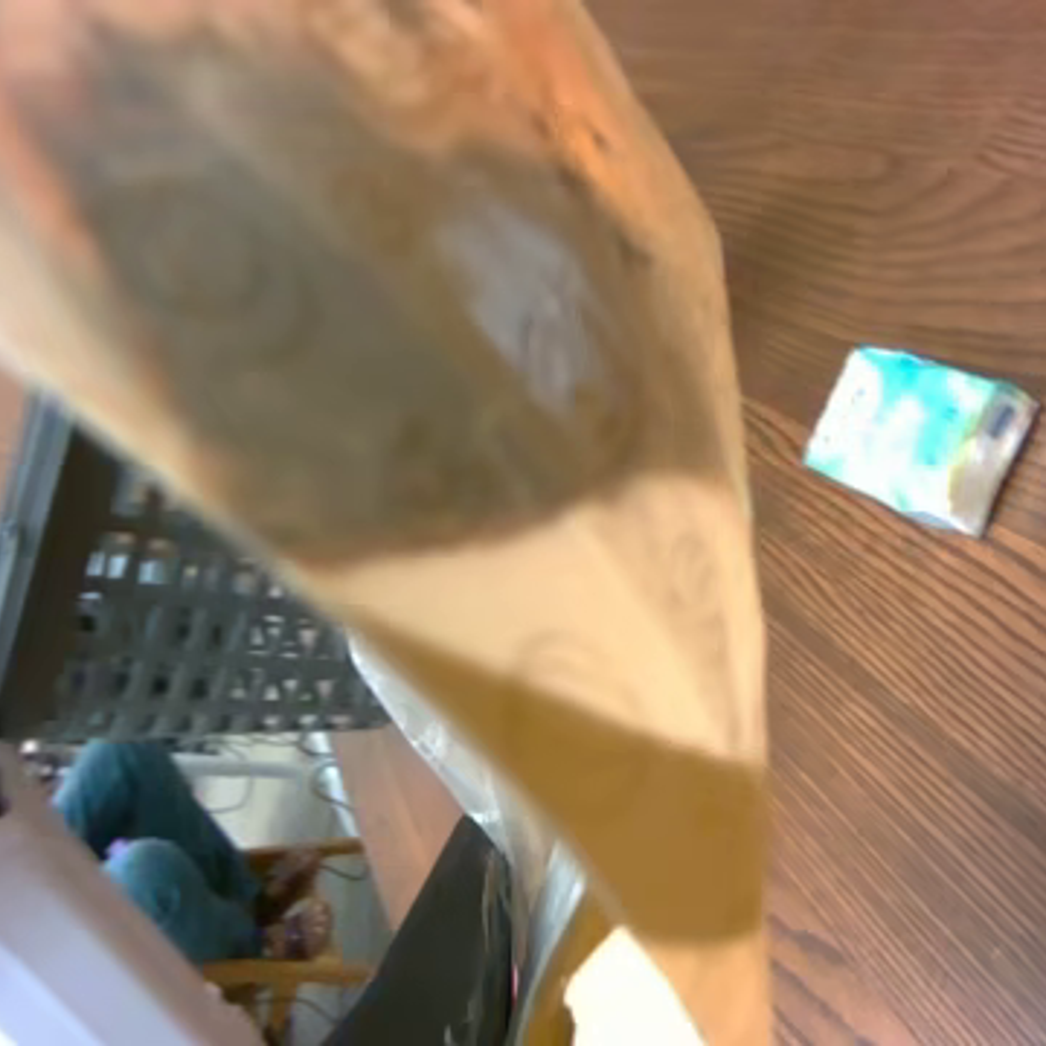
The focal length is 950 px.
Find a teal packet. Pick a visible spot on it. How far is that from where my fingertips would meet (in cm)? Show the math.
Where the fingertips would meet: at (565, 865), depth ≈ 9.5 cm
Teal packet: at (919, 434), depth ≈ 33.7 cm
Ahead = object depth - fingertip depth = 33.7 - 9.5 = 24.2 cm
Right of the fingertips ≈ 12.6 cm
Down from the fingertips ≈ -6.5 cm
Straight-line distance = √(ahead² + right² + down²) = √(24.2² + 12.6² + (-6.5)²) = 28.0 cm
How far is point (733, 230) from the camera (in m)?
0.495
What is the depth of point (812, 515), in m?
0.405
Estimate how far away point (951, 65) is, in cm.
39.9
